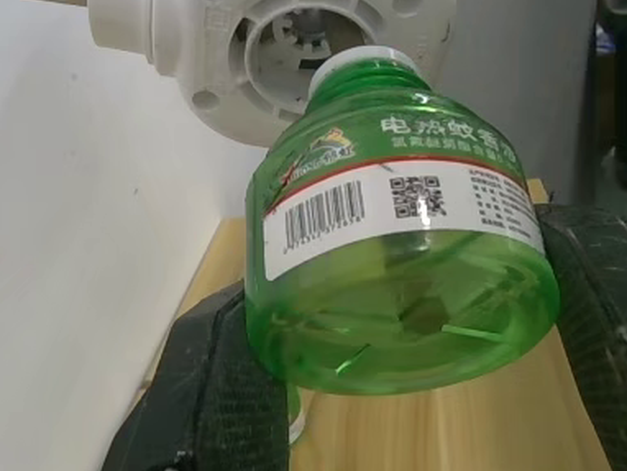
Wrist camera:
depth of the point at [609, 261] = 2.9 in
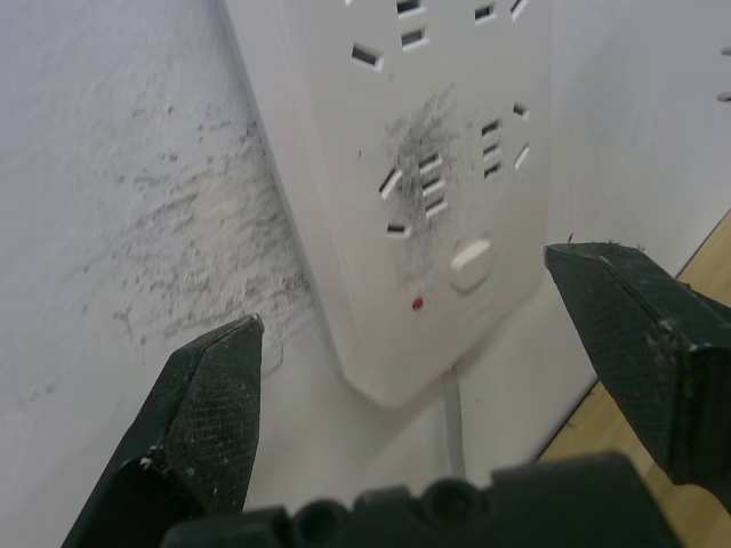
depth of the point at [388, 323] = 5.2 in
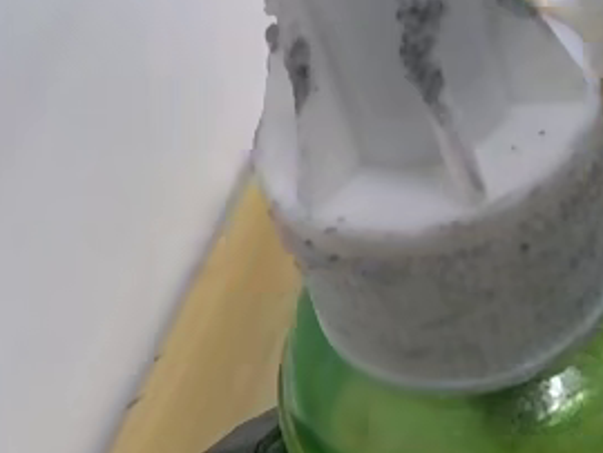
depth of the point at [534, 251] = 2.3 in
